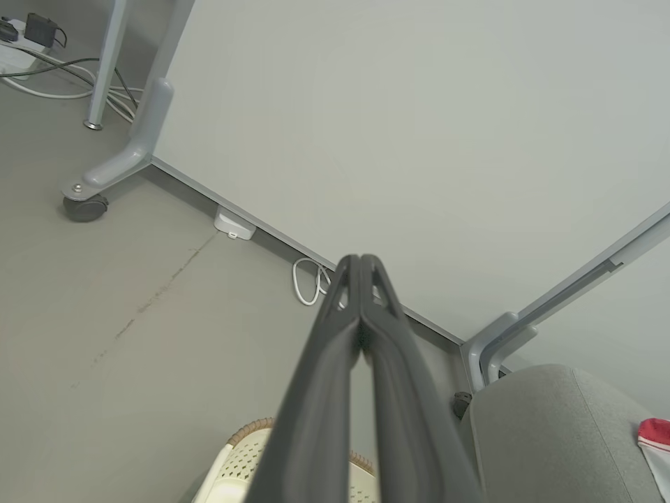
Which sits closer to the camera, the spot at pixel column 531, row 436 or the spot at pixel column 197, row 118, in this frame?
Answer:
The spot at pixel column 531, row 436.
Which object has the greater depth, the spot at pixel column 165, row 453 or the spot at pixel column 662, row 313?
Answer:
The spot at pixel column 662, row 313.
What's the z-distance of the spot at pixel column 585, row 27 from the camera? A rough figure will do.
Answer:
About 0.50 meters.
